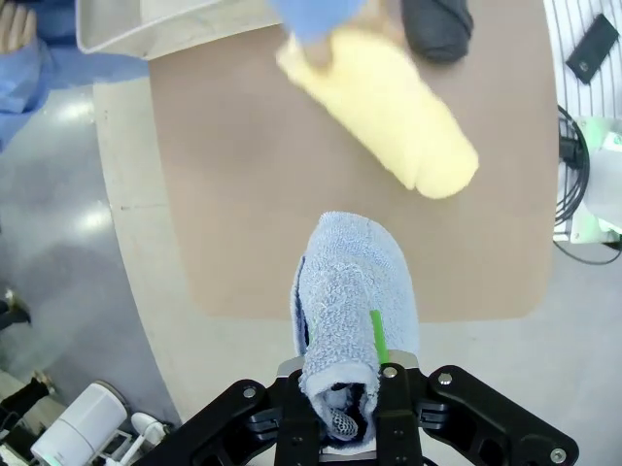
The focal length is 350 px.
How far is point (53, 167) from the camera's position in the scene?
169.9 cm

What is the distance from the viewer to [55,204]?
1.791 metres

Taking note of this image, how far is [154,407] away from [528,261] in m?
2.602

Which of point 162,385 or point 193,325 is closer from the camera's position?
point 193,325

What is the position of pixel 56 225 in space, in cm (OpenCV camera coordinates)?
(-161.9, -7.3, 184.7)

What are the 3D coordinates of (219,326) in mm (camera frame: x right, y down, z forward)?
(-468, 464, 1743)

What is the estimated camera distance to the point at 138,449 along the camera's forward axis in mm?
2036

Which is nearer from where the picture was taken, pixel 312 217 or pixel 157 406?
pixel 312 217

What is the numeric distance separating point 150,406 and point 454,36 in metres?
2.768

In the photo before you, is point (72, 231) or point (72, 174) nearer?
point (72, 174)

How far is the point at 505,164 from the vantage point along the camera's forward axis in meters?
0.417

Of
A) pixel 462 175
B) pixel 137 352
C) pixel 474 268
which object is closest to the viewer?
pixel 462 175

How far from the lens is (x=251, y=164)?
19.56 inches

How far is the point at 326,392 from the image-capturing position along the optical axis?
100 mm

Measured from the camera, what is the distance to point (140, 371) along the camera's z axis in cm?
209.0

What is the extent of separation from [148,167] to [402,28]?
143.9 cm

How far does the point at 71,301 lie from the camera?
205.4 centimetres

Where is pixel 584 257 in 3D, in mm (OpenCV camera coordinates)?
(1181, 89, 1183)

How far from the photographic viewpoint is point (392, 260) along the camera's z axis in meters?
0.189

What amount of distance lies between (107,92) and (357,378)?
6.081 feet

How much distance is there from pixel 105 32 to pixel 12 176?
7.732ft

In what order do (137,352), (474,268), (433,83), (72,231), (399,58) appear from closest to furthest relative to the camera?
(399,58) < (433,83) < (474,268) < (72,231) < (137,352)

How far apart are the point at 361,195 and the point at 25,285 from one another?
298.3 centimetres
